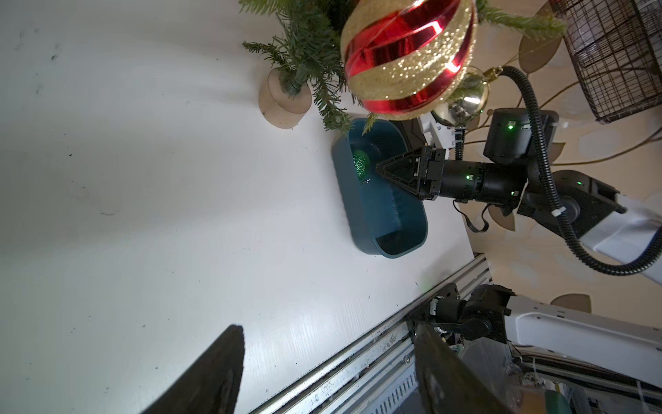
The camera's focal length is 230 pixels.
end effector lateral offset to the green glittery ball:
6.8 cm right
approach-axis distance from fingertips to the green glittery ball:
41.0 cm
